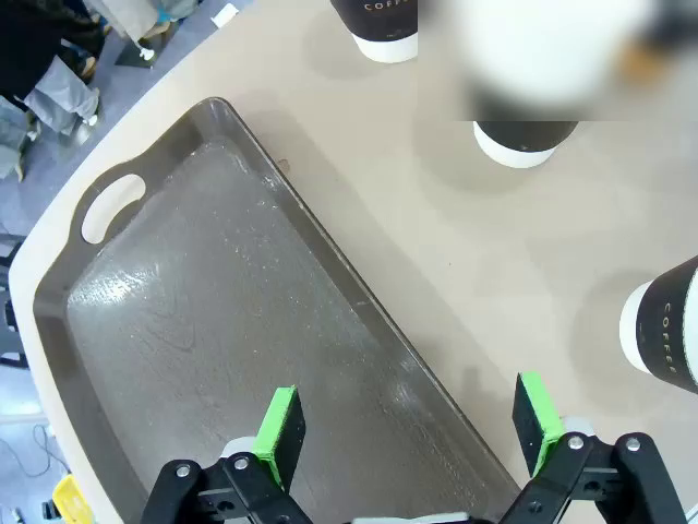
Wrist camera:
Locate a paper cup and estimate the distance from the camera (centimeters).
(665, 333), 14.4 centimetres
